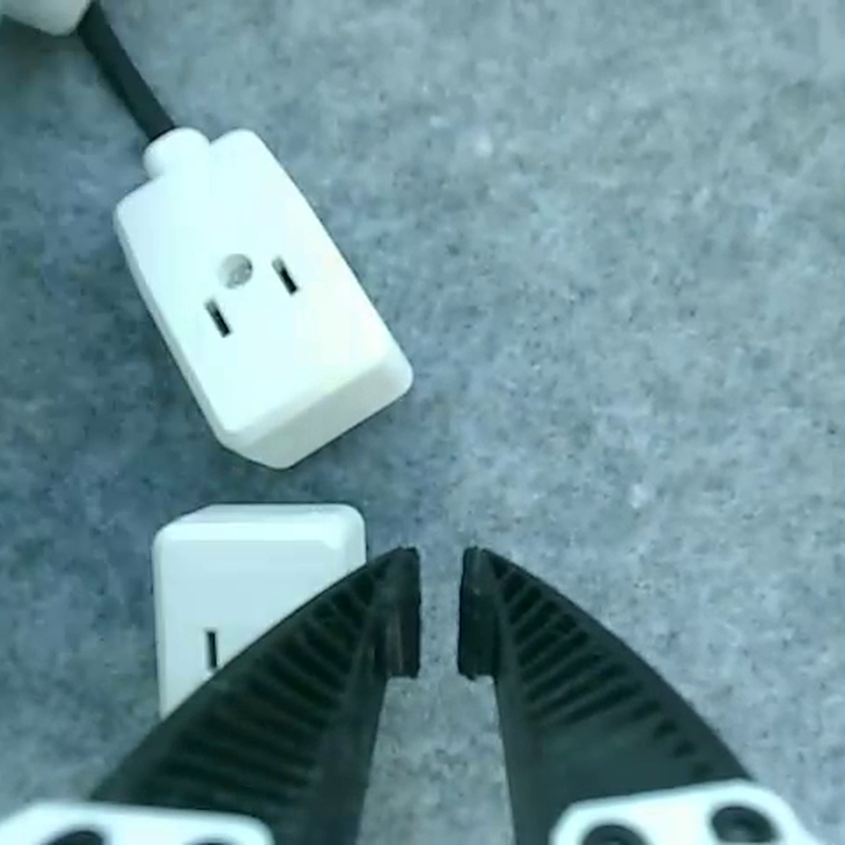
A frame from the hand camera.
Q: longest dimension the corded socket near [280, 344]
Answer in millimeters.
A: 59mm
Q: What gripper opening do I need for the corded socket near [280, 344] in millimeters?
A: 30mm
